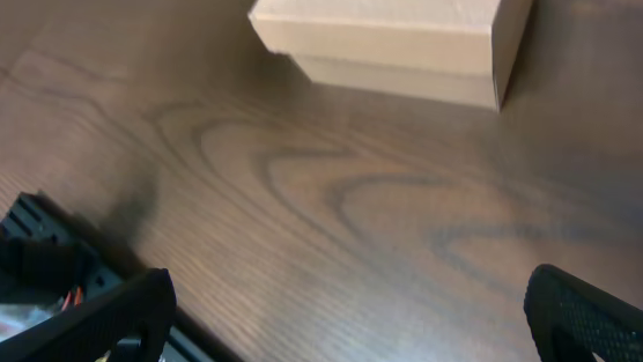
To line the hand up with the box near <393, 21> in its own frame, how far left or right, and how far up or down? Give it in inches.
Right 1.2 in and up 2.0 in
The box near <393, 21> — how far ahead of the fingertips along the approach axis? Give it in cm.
18.9 cm
